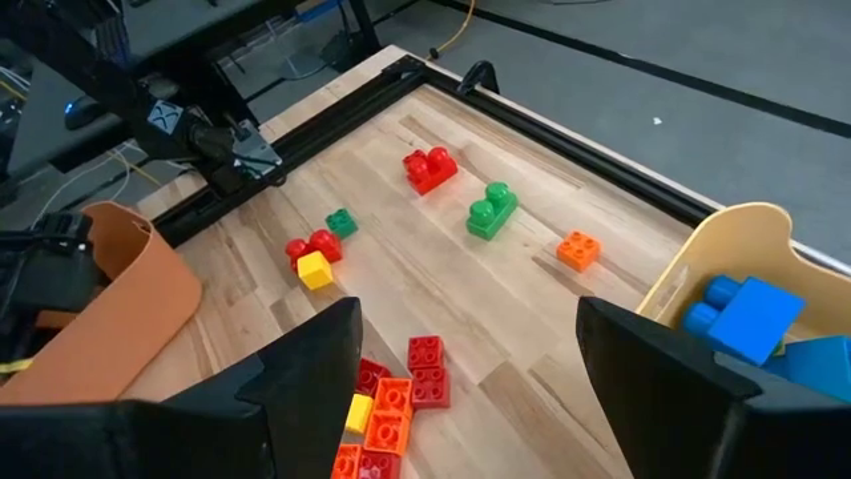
After the wrist spins the camera half a turn around its viewing axis, where would the red block at (432, 377) be relative to the blue block at (817, 357): right or left?
Options: left | right
Answer:
right
Which piece, right or left, would the red block at (432, 377) land in if the picture were sliced top to bottom at a point between the blue block at (817, 357) and the red block at (432, 377)?
Options: right | left
Answer:
left
